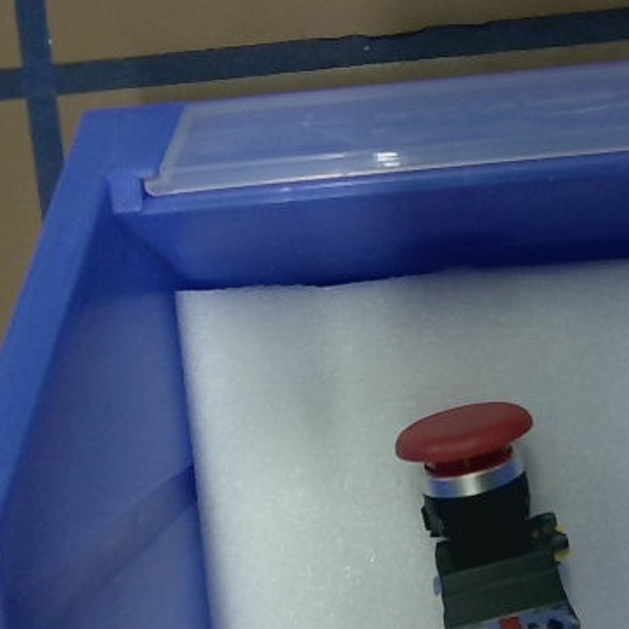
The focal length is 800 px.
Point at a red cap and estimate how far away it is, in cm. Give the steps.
Location: (460, 440)
Opposite edges: (398, 456), (531, 422)
Apparent span = √((531 - 398)² + (456 - 422)²) = 137 px
True span ≈ 3.6 cm
Distance from the camera = focal length · true span / apparent span = 800 · 3.6 / 137 = 21.0 cm
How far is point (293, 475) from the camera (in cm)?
24.2
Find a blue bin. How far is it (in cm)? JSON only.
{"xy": [66, 524], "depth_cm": 16.5}
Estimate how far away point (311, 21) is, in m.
0.259
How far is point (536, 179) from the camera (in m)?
0.201
